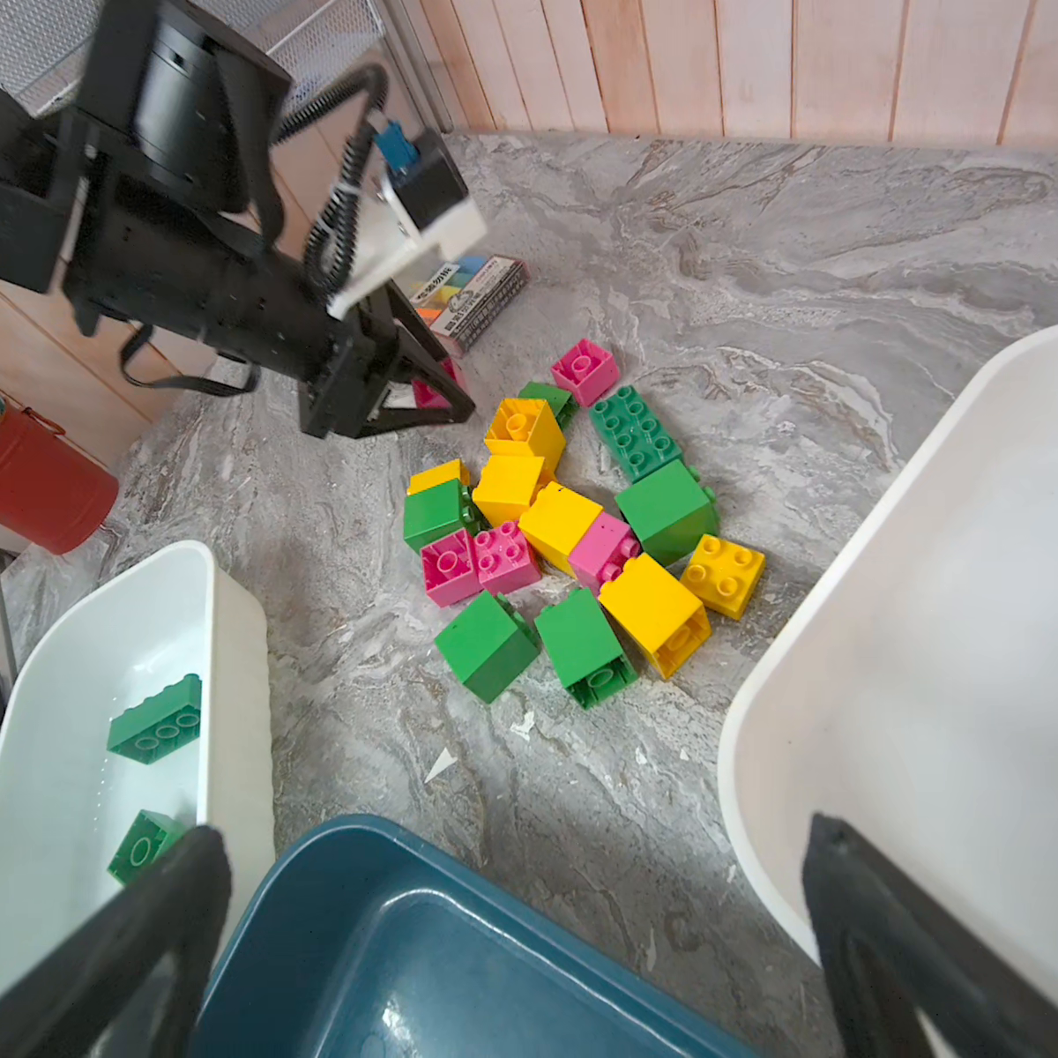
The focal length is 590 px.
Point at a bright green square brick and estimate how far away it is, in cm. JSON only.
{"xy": [593, 670], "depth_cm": 27.1}
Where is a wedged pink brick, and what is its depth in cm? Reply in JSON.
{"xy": [500, 545], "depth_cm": 34.3}
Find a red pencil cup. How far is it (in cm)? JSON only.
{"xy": [24, 482], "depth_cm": 53.8}
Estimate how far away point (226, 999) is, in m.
0.23
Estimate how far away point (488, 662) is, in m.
0.29
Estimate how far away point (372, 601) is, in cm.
38.7
